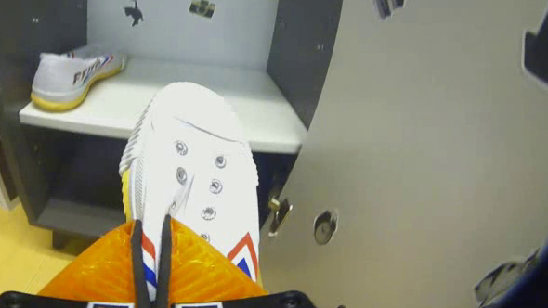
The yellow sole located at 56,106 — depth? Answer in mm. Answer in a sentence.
Relative to the camera, the yellow sole located at 56,106 sits at a depth of 263 mm.
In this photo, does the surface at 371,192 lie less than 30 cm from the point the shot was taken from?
yes
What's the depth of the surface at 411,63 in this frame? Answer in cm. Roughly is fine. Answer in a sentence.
In this image, the depth of the surface at 411,63 is roughly 20 cm.
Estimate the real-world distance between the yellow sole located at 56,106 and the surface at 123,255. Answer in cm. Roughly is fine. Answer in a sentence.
The distance separating the yellow sole located at 56,106 and the surface at 123,255 is roughly 26 cm.
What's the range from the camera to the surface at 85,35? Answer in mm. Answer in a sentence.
Looking through the camera, the surface at 85,35 is about 411 mm away.
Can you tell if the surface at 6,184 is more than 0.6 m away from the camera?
no
